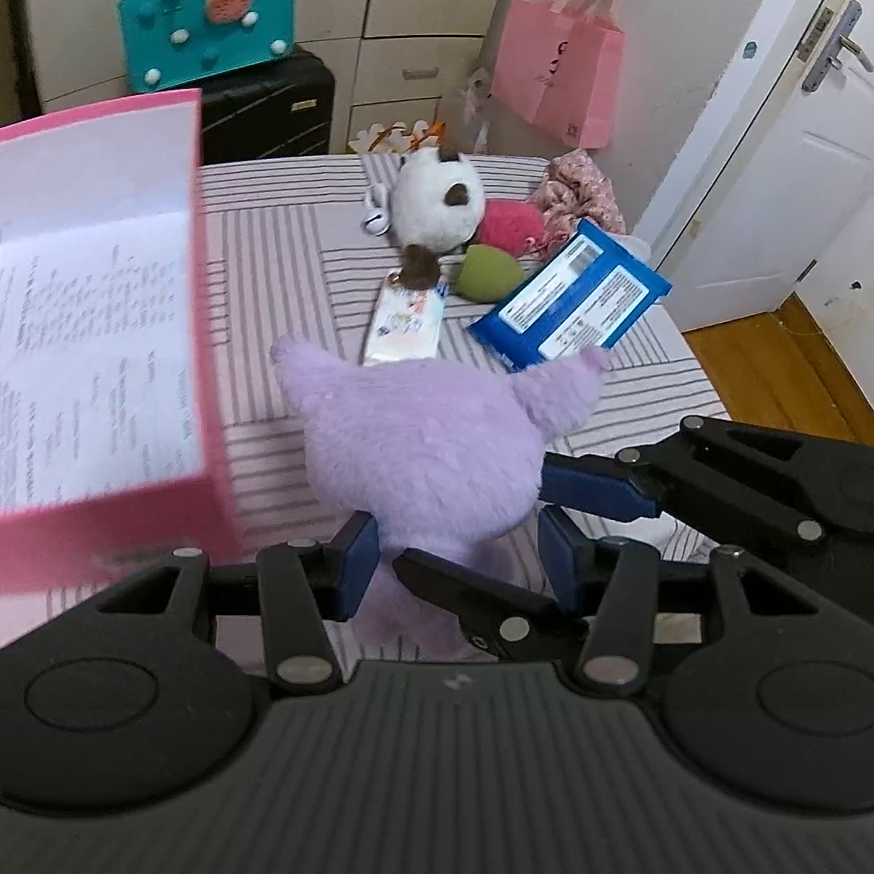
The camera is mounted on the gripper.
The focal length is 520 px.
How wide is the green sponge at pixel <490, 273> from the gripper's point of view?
4.3 cm
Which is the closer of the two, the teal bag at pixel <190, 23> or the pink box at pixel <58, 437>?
the pink box
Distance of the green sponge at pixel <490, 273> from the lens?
36.0 cm
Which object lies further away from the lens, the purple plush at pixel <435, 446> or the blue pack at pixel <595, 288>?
the blue pack
